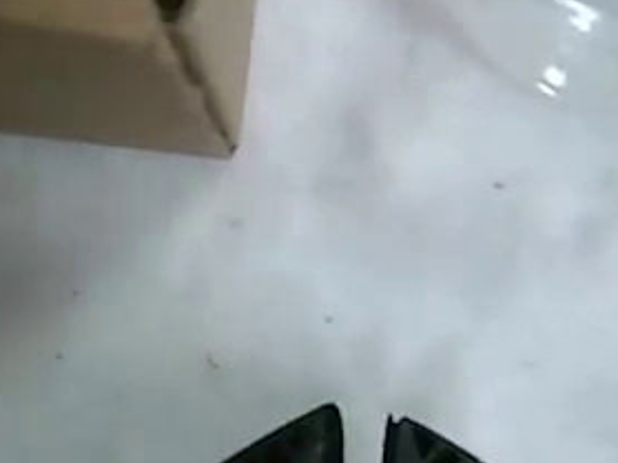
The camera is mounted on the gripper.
Checking point (561, 18) against point (200, 114), the farther from the camera turns out to be point (561, 18).
The depth of point (444, 114) is 15.8 centimeters.
From where the picture was taken, point (353, 337) is about 15.3 centimeters away.
The actual distance between point (198, 324) and point (200, 114) is close to 4.1 centimeters.
